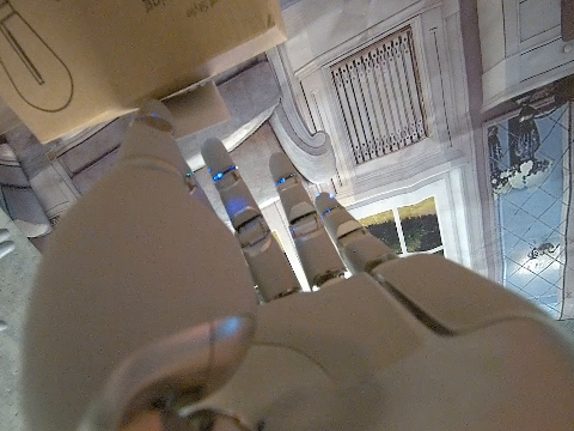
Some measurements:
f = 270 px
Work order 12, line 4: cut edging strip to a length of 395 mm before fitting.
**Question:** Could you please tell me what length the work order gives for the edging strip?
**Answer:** The work order gives a length of 395 mm for the edging strip.

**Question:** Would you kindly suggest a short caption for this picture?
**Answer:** Robotic hand above a building-print surface

**Question:** How far into the scene is pixel <504, 260>, counting from the camera in meters? Digits only.
**Answer:** 0.697

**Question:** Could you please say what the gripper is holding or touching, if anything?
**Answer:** It doesn't appear to be gripping anything, though one fingertip is at the edge of a piece of brown cardboard.

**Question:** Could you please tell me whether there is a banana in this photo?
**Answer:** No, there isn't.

**Question:** Please tell me the depth of the box located at <98, 48> as seen from the camera. Answer in meters. Digits only.
**Answer:** 0.121

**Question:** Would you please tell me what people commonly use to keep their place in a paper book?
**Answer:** A bookmark

**Question:** If I'm looking through this camera, how far away is pixel <385, 230> in meters? Digits only.
**Answer:** 0.665

**Question:** From where this photo was taken, how far away is pixel <243, 140> in meters? Digits only.
**Answer:** 0.582

